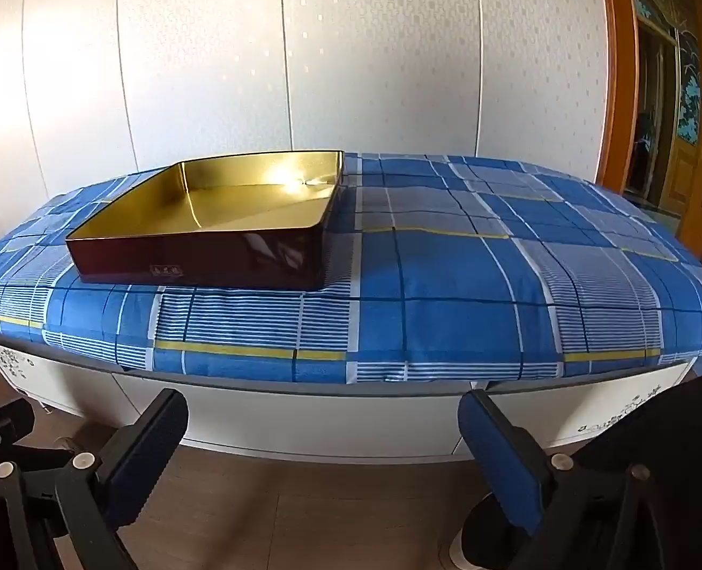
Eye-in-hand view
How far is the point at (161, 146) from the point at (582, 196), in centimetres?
Estimated: 92.3 centimetres.
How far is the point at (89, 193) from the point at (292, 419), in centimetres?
Estimated: 69.4 centimetres.
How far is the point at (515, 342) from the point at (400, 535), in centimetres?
Estimated: 42.7 centimetres.
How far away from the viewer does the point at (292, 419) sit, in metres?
That's 0.392 metres.
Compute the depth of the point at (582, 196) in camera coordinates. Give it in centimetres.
About 50.9 centimetres.
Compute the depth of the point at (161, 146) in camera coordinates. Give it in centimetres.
63.9 centimetres from the camera.
